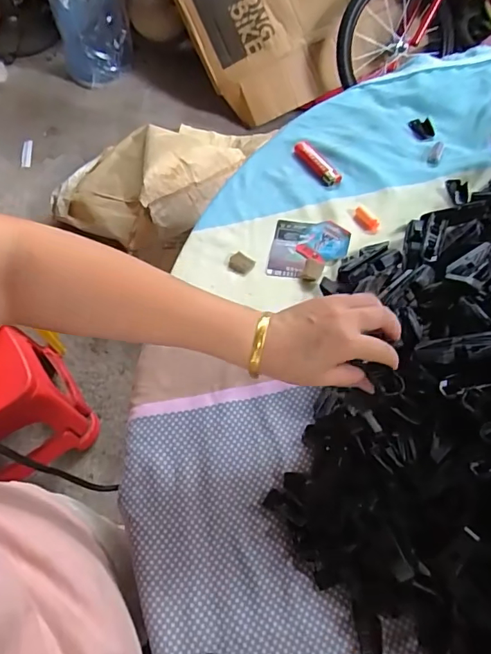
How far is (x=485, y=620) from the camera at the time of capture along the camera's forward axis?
0.358 metres

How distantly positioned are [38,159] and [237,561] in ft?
6.672

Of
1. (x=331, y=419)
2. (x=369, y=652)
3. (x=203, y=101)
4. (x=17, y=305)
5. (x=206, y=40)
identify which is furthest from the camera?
(x=203, y=101)

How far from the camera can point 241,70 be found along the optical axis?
194.5 centimetres

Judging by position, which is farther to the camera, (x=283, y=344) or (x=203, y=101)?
(x=203, y=101)

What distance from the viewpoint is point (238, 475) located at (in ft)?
1.483

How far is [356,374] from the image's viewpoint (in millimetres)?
415

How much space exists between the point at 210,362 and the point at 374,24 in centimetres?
183.6

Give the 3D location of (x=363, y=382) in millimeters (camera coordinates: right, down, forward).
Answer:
(103, 48, 425)

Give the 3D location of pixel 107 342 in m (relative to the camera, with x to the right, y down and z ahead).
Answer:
(-0.409, 0.047, 1.441)

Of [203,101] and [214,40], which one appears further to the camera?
[203,101]

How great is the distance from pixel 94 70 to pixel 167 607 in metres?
2.321

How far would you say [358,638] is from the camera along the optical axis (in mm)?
389

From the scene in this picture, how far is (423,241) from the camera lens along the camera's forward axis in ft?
1.813

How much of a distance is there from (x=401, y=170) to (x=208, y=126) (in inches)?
62.46

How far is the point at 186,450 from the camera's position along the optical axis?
463mm

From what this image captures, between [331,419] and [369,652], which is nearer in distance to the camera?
[369,652]

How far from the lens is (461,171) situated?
63.6cm

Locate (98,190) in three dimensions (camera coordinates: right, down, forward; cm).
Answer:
(-48.7, -45.3, 161.7)

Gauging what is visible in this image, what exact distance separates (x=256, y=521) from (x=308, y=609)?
0.079m

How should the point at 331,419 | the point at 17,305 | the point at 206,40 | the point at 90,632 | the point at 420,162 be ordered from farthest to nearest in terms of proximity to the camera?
the point at 206,40 > the point at 420,162 > the point at 331,419 > the point at 17,305 > the point at 90,632

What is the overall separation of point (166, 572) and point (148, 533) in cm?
3.6

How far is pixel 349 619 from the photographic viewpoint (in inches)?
15.55
